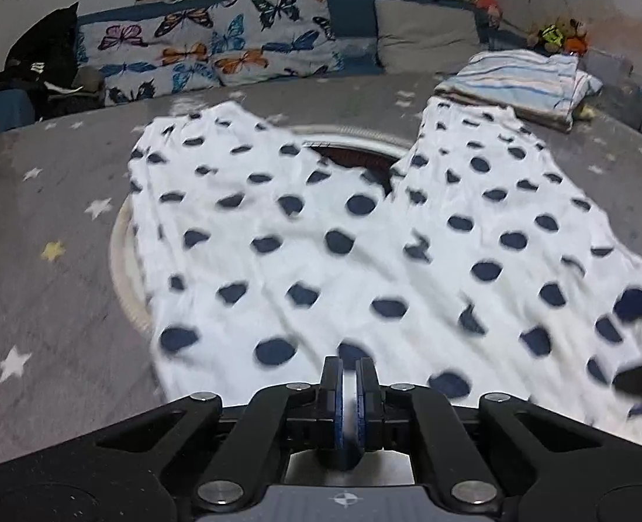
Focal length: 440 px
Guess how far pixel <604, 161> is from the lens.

45.0 cm

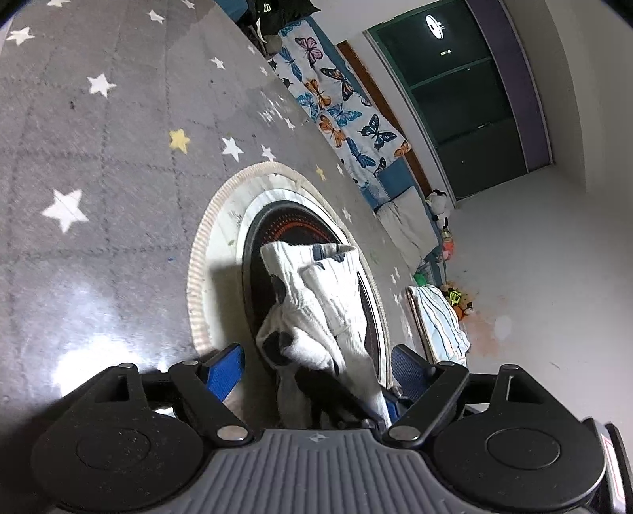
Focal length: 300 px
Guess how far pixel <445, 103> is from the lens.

230.3 cm

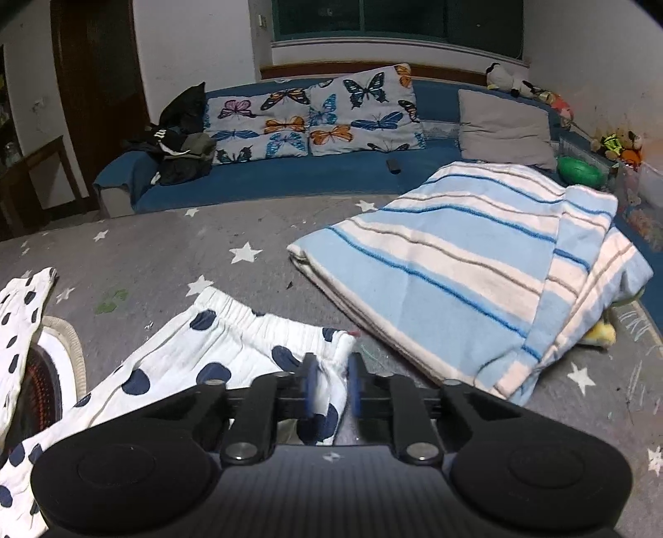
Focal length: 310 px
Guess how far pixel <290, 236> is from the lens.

27.6 cm

